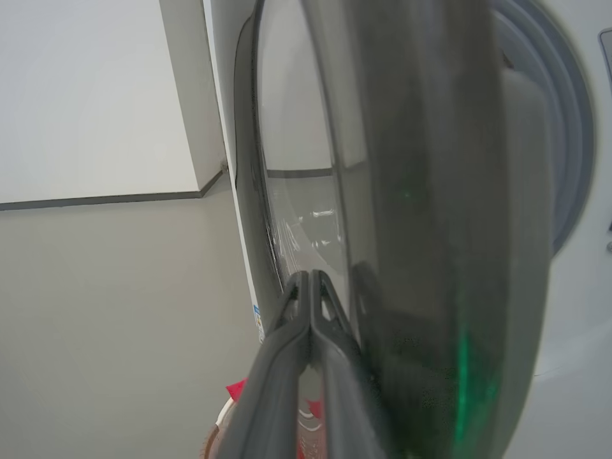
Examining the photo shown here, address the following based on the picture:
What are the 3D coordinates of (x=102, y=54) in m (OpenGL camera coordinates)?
(-0.842, 0.727, -1.243)

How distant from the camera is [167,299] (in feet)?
2.76

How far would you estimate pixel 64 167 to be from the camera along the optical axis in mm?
1432

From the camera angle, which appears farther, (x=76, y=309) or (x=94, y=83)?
(x=94, y=83)

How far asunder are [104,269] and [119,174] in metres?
0.66

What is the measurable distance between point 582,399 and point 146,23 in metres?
1.61

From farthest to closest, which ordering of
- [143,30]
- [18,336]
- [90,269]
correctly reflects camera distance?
[143,30], [90,269], [18,336]

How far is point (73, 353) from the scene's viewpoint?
667mm

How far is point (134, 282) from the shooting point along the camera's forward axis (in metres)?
0.92

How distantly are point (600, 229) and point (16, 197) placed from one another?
81.55 inches

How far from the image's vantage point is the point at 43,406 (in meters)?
0.55

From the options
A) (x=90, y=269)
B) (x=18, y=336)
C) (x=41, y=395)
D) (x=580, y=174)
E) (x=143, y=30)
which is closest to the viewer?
(x=580, y=174)

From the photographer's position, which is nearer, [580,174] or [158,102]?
[580,174]

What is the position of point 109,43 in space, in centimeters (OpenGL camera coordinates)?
(-80.4, 76.4, -123.0)

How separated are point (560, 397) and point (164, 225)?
1319 millimetres

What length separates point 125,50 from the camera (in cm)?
124.5

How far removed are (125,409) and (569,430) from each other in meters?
0.63

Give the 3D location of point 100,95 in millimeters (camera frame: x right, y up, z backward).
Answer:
(-895, 585, -1314)

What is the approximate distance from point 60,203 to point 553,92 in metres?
1.91

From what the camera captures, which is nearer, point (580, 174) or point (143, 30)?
point (580, 174)

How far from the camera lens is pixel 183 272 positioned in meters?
0.96

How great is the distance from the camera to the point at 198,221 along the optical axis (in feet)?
4.32

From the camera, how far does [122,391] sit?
1.899 ft
